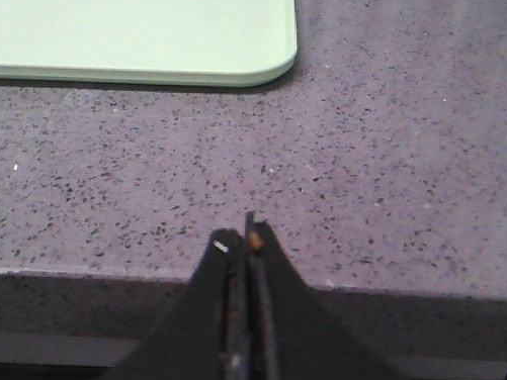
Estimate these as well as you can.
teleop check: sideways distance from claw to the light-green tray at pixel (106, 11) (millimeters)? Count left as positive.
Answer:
+99
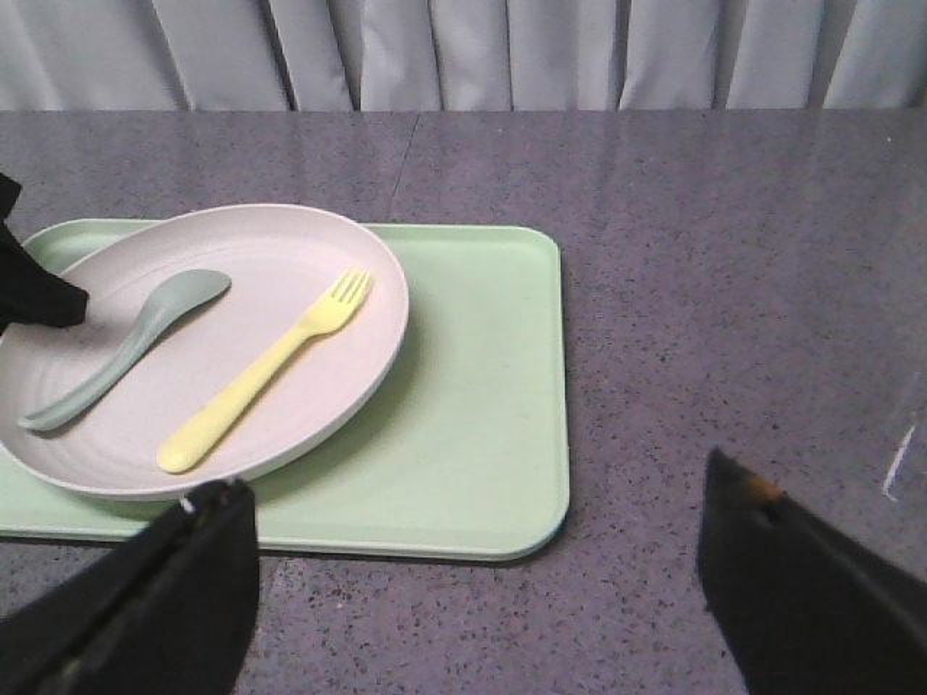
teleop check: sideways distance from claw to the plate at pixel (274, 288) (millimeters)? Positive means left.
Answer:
+126
